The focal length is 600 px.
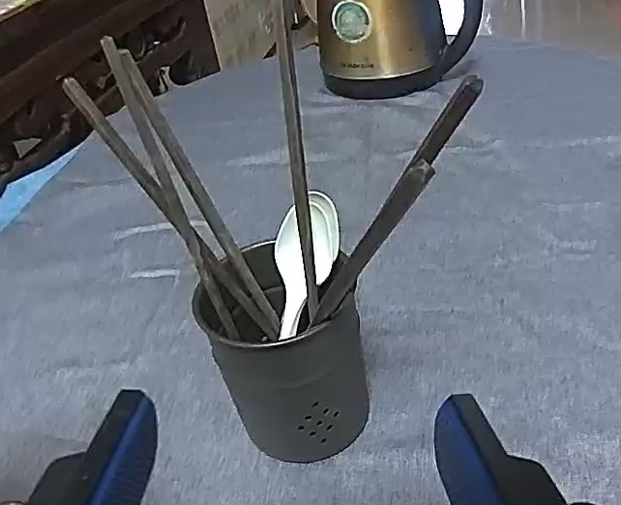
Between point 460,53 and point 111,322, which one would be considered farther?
point 460,53

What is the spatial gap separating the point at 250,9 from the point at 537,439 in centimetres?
255.6

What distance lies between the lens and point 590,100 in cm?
62.8

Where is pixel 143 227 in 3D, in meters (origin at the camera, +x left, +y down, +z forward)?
(0.159, -0.023, 0.552)

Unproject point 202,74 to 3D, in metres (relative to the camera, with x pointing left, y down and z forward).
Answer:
(0.221, -0.369, 1.176)

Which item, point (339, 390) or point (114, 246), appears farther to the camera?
point (114, 246)

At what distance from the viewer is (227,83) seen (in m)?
0.837

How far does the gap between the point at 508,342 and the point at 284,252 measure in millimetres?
166

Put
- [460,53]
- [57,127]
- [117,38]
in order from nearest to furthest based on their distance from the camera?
[460,53], [57,127], [117,38]

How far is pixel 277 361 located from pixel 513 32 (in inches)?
111.92

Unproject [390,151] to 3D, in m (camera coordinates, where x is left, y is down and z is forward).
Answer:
(-0.081, -0.102, 0.594)

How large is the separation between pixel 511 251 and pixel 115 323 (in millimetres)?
312

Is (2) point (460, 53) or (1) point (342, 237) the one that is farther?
(2) point (460, 53)

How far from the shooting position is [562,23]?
2703 millimetres

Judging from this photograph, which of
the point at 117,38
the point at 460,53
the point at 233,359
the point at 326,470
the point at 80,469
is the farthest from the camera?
the point at 117,38

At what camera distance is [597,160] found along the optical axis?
52.3 cm

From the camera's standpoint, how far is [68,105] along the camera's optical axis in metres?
0.773

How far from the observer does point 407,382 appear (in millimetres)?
358

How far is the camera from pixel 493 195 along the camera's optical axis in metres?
0.503

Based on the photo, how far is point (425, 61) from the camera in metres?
0.686

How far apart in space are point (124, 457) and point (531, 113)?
0.613m

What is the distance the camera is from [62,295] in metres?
0.487

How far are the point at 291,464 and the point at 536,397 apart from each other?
5.90 inches
